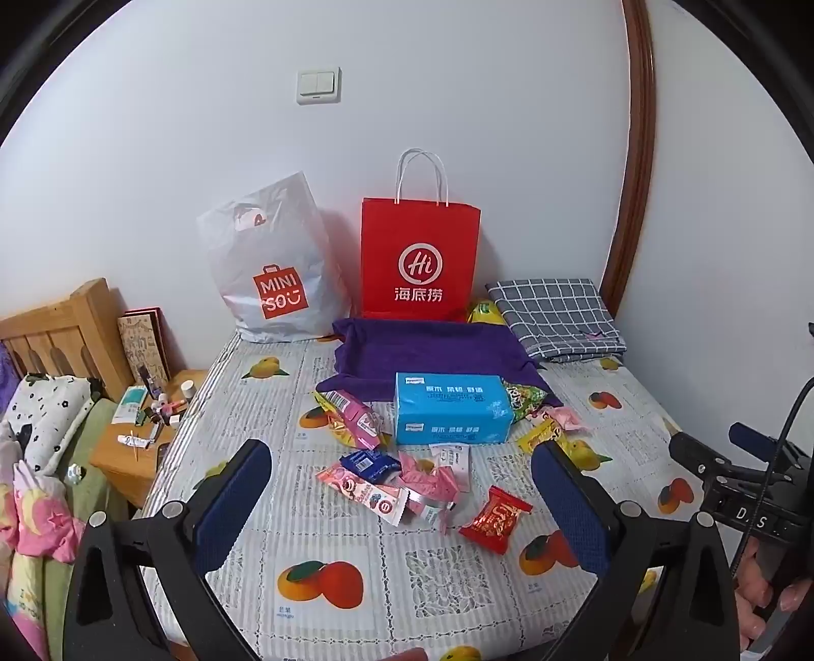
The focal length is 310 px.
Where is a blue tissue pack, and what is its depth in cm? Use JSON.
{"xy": [436, 407], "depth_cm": 38.4}
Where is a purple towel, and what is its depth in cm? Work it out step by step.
Pixel: (377, 350)
Edges: (335, 358), (536, 366)
Apparent size = √((536 − 335)² + (366 − 358)²) = 201 px
Real size ≈ 34.8 cm
Depth = focal length × real size ÷ apparent size = 310 × 34.8 ÷ 201 = 53.7 cm
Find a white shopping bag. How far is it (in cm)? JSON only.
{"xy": [275, 271], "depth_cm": 51.6}
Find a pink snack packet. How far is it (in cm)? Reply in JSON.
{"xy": [388, 501], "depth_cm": 28.5}
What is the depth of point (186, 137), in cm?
44.0
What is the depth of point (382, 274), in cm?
58.4
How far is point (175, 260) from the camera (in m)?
0.600
